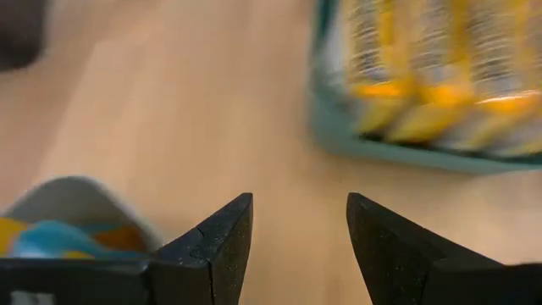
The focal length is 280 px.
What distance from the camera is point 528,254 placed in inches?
9.25

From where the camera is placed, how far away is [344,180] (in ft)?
0.791

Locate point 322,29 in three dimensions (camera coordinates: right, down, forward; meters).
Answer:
(0.034, -0.089, 0.193)

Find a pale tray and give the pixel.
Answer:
[69, 199]

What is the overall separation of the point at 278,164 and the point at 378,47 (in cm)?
12.2

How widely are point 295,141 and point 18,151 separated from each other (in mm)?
230

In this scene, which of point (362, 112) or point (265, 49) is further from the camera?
point (265, 49)

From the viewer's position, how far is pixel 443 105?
0.503 ft

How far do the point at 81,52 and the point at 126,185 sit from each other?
0.146 m

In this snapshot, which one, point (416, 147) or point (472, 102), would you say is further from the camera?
point (416, 147)

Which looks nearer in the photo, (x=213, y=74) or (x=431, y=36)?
(x=431, y=36)

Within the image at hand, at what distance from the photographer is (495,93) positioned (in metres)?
0.155

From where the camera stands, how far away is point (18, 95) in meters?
0.238

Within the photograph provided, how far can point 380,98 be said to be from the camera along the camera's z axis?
0.154 m

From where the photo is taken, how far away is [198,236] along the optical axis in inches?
2.72

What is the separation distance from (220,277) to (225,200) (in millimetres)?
161

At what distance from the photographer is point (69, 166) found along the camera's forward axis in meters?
0.220

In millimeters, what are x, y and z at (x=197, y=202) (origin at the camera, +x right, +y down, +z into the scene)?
(-61, 38, 221)
